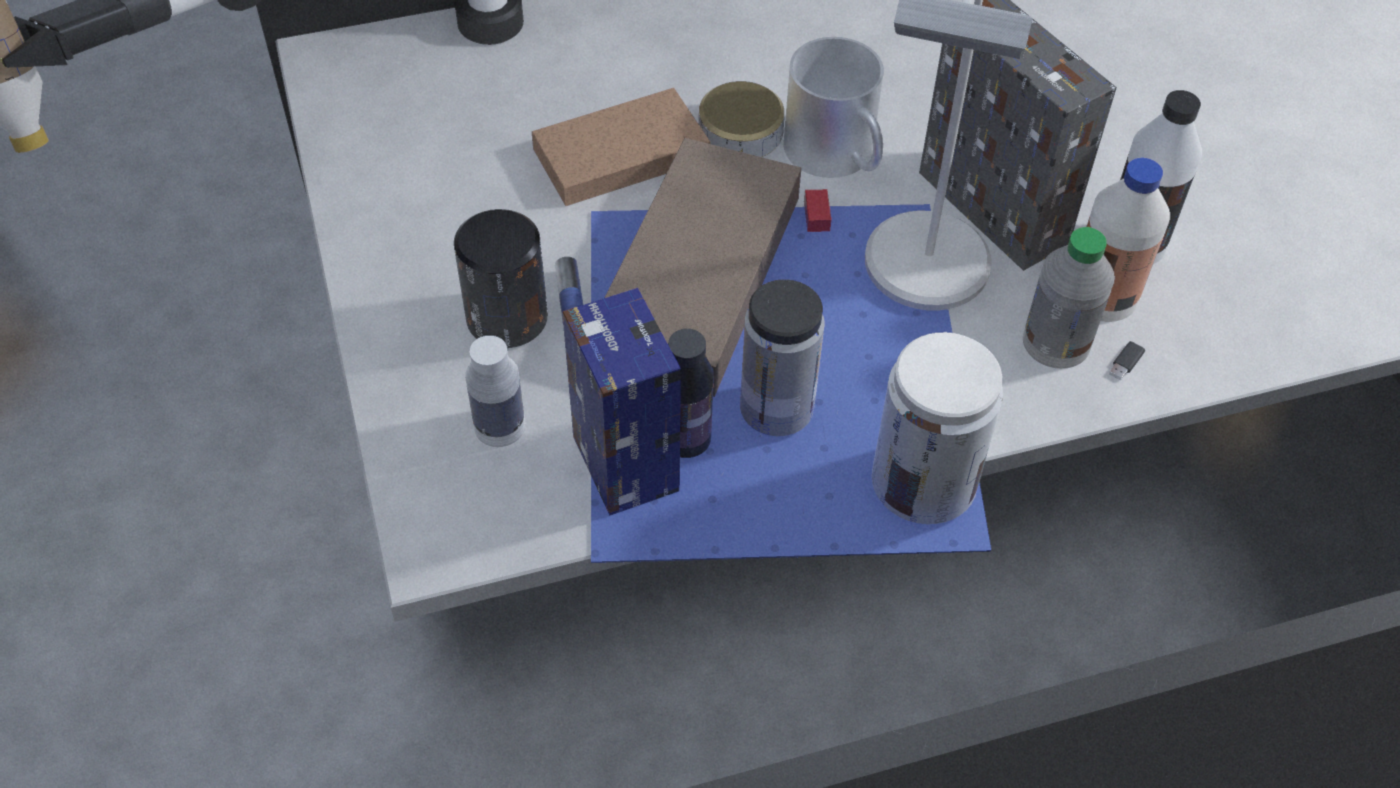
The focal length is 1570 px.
the can at (743, 117) camera distance:
5 ft
farther of the block at (817, 210) and the jar at (781, 357):
the block
depth to the bottle at (693, 391):
4 ft
the point at (554, 668) vs the point at (496, 2) closest:
the point at (496, 2)
